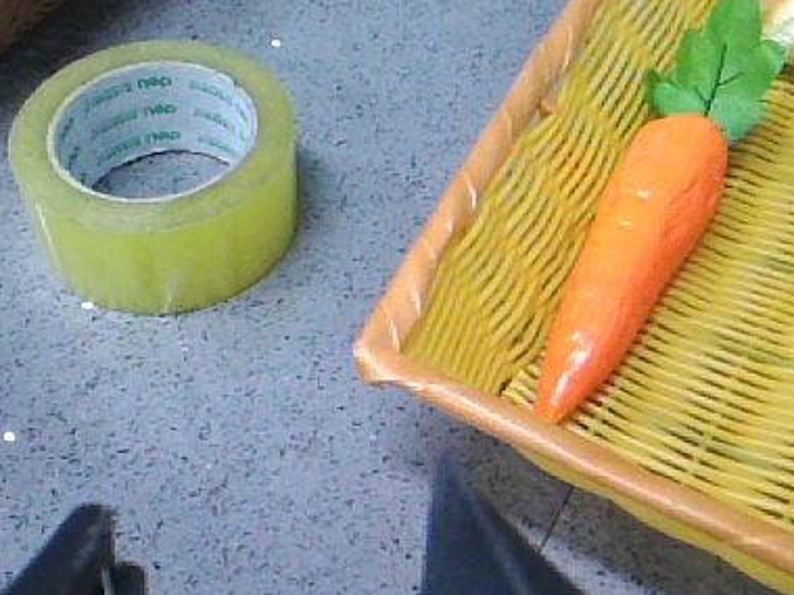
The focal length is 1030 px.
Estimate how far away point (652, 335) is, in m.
0.37
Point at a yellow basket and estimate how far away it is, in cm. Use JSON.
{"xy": [761, 424], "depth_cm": 34.7}
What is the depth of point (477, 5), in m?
0.52
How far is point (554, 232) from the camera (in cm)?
37.6
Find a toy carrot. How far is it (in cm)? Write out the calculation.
Position in the image: (661, 199)
Edges: (609, 181), (705, 228)
Span in pixels = √((705 - 609)² + (228 - 181)²) = 107 px
Actual span ≈ 3.7 cm
Distance = focal length · actual span / span in pixels = 1030 · 3.7 / 107 = 35.6 cm
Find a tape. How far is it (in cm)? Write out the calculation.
Position in the image: (187, 251)
Edges: (15, 176), (295, 176)
Span in pixels = 295 - 15 = 280 px
Actual span ≈ 10.6 cm
Distance = focal length · actual span / span in pixels = 1030 · 10.6 / 280 = 39.0 cm
